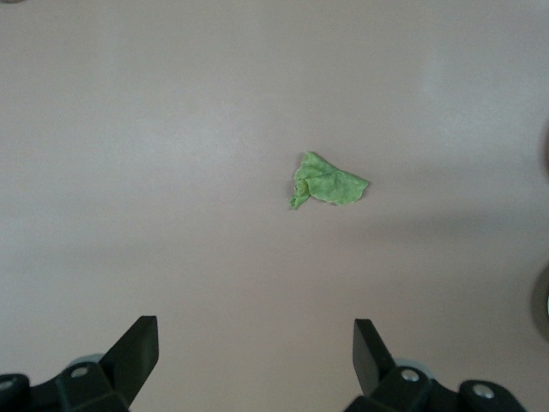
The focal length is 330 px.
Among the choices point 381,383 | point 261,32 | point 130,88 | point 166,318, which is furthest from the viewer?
point 166,318

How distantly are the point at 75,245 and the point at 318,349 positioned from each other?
488 millimetres

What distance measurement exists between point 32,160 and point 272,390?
60.9 cm

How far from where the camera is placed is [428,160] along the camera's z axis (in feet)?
1.735

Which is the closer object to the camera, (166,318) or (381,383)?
(381,383)

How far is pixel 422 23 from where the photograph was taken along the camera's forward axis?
49.9 centimetres

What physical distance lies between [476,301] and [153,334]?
1.884 feet

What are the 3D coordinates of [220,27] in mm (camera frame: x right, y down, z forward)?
(-92, -291, 529)

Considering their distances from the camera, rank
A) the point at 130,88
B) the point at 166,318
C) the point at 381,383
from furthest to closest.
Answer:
the point at 166,318, the point at 130,88, the point at 381,383

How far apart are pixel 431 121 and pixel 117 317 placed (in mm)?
653

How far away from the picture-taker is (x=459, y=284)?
0.554 metres

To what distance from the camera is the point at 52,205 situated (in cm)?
60.5

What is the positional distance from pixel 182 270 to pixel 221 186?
171mm

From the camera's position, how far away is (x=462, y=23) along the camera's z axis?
494 mm

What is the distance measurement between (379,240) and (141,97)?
1.533 ft

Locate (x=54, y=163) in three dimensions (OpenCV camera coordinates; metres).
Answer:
(-0.400, -0.083, 0.592)

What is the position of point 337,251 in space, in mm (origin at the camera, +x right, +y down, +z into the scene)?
(103, 72, 566)

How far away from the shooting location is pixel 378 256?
22.07 inches

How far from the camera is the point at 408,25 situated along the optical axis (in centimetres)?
50.1

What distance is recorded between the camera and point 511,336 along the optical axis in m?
0.559

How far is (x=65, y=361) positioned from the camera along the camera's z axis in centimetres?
65.5

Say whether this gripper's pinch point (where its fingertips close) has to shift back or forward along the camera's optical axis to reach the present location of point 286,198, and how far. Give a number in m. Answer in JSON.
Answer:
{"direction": "forward", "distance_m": 0.397}

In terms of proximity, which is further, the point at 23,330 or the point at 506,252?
the point at 23,330

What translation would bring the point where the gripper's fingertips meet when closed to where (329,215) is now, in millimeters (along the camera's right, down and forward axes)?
(98, -53, 394)

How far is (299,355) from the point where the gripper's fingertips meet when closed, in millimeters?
486

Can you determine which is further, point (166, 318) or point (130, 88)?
point (166, 318)

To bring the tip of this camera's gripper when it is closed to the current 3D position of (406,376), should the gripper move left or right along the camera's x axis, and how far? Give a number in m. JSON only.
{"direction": "right", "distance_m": 0.051}
